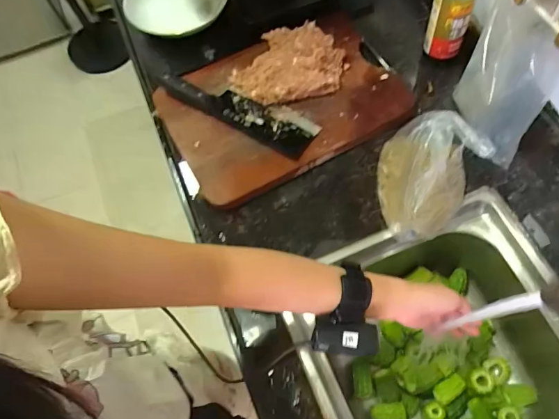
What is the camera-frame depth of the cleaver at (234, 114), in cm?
67.6
